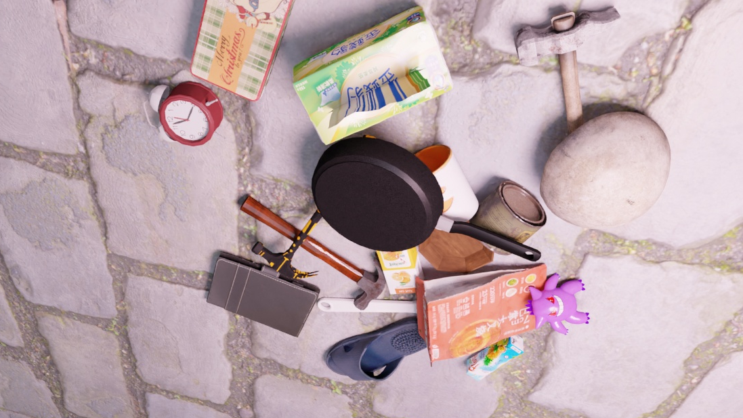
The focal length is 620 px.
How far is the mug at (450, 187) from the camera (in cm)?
94.7
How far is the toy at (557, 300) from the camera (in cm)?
105.5
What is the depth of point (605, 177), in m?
0.803
